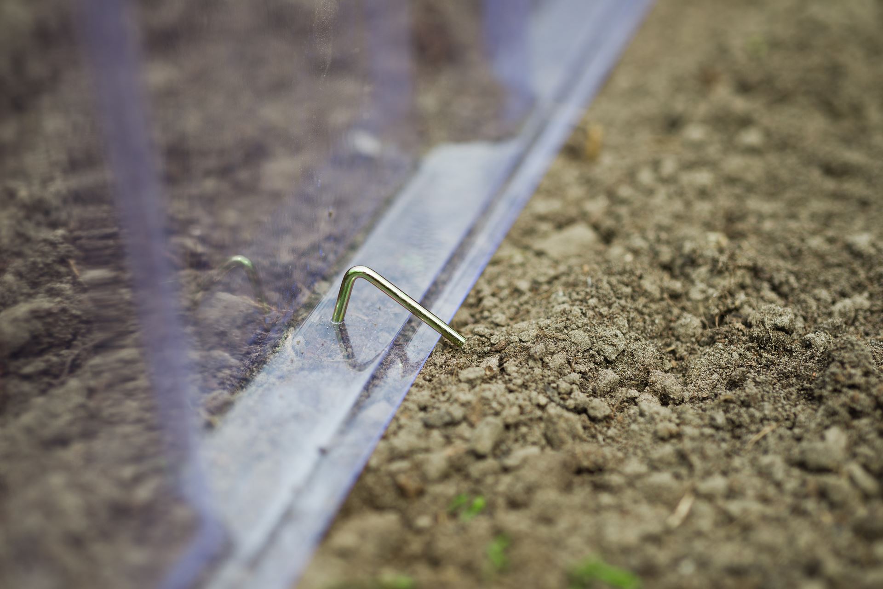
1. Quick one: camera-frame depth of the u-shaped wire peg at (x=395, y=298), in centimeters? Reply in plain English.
The camera is separated from the u-shaped wire peg at (x=395, y=298) by 28.1 centimetres.
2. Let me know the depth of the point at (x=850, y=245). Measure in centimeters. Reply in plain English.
The distance from the camera to the point at (x=850, y=245) is 32.0 centimetres.
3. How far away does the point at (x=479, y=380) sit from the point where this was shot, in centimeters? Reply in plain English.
From the lens, the point at (x=479, y=380) is about 27.1 centimetres away.
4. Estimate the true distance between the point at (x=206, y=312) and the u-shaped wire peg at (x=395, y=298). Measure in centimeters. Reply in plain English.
Measured point to point, the point at (x=206, y=312) and the u-shaped wire peg at (x=395, y=298) are 5.9 centimetres apart.
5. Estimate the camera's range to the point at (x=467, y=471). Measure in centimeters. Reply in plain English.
From the lens, the point at (x=467, y=471) is about 24.9 centimetres away.
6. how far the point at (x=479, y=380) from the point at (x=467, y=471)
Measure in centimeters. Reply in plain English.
Measured in 3D, the distance from the point at (x=479, y=380) to the point at (x=467, y=471) is 3.3 centimetres.
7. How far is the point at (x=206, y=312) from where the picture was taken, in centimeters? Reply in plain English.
The range from the camera to the point at (x=206, y=312) is 28.0 centimetres.
